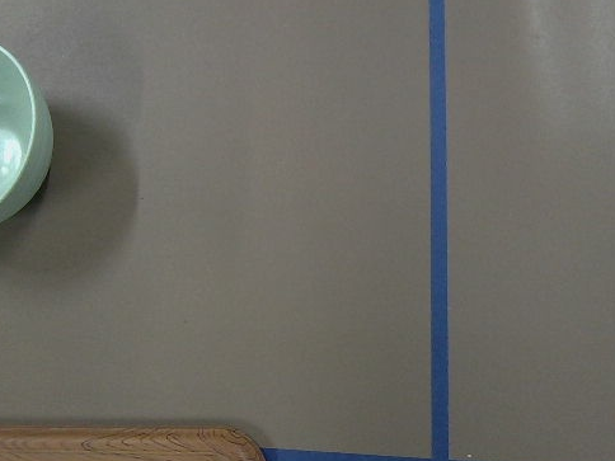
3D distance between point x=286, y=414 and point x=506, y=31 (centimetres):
28.2
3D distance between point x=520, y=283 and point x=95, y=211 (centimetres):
28.5
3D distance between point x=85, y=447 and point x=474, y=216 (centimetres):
28.4
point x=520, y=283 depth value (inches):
14.0
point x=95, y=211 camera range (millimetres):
412
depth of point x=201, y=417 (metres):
0.371
